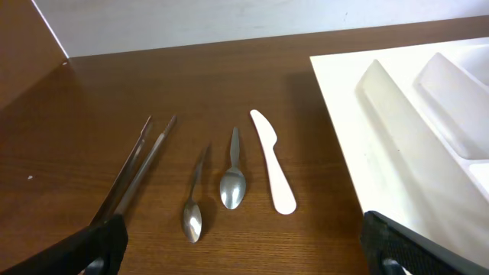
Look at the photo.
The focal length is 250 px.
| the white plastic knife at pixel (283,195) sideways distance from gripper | 4.1 centimeters to the right |
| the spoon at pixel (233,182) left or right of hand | Left |
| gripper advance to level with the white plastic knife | 13.9 centimeters |
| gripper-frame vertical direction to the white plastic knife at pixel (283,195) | Down |
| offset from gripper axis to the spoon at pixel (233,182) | 1.3 centimeters to the left; 9.0 centimeters down |
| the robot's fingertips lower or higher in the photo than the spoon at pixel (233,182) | Lower |
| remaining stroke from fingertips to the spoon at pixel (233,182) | 15.2 centimeters |
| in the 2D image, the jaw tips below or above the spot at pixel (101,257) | Above |
